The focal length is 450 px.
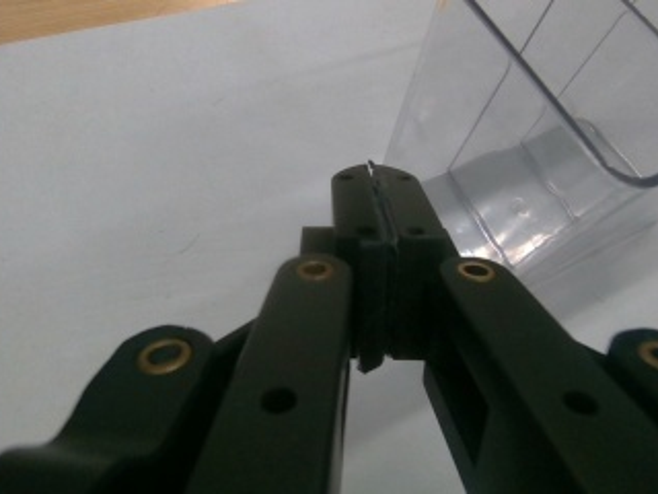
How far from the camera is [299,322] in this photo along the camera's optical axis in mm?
68

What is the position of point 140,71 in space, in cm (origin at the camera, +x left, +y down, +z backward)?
(8.4, -7.8, -20.0)

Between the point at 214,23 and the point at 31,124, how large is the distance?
9.4cm

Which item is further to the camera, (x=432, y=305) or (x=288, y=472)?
(x=432, y=305)

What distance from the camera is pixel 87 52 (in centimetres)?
20.1

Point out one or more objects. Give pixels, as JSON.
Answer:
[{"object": "box wall", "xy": [562, 155]}]

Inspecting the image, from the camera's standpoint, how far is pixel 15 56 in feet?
0.644

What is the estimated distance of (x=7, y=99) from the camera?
18.7cm

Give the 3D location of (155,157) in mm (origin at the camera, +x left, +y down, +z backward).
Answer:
(70, -36, -183)

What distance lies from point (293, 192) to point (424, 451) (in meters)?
0.107

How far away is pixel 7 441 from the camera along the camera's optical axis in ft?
0.449

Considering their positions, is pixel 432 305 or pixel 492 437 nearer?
pixel 492 437

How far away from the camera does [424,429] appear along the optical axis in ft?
0.490

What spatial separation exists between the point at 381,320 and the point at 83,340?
0.113m

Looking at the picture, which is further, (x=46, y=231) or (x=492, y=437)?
(x=46, y=231)

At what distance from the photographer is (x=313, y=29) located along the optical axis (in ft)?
0.728

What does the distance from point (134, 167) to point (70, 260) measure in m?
0.043

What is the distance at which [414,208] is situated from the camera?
99mm
